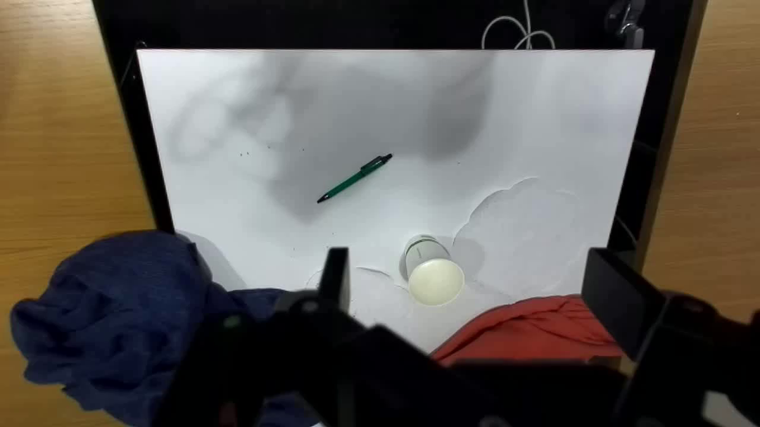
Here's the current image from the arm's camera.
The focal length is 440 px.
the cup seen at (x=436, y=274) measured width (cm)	7.9
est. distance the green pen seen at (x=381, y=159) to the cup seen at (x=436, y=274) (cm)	20.0
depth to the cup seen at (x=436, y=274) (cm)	66.1
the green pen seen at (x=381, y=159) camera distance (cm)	68.8
